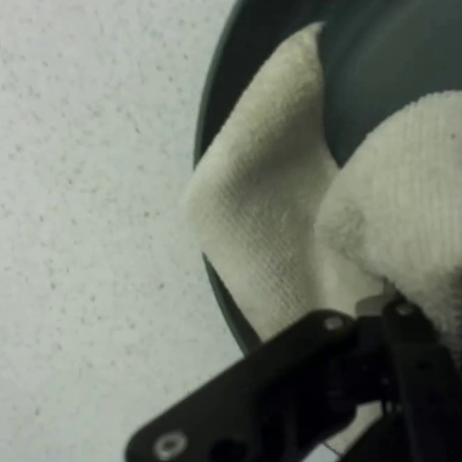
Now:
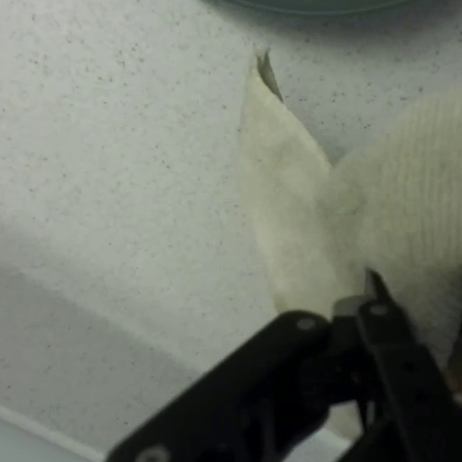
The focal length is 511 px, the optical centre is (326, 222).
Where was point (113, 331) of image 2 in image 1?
out of view
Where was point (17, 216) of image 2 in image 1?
out of view
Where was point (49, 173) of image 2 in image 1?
out of view
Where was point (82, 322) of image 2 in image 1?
out of view
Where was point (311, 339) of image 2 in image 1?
on the gripper
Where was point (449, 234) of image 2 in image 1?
moved
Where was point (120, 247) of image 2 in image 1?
out of view
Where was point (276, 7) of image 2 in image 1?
out of view
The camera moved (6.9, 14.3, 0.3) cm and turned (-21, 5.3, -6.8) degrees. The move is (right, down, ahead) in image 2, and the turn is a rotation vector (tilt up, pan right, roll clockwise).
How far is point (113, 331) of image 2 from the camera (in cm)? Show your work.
Same point in image 1: out of view, so can't triangulate
Depth: about 42.4 cm
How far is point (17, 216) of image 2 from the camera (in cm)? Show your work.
Same point in image 1: out of view, so can't triangulate
Depth: about 37.5 cm
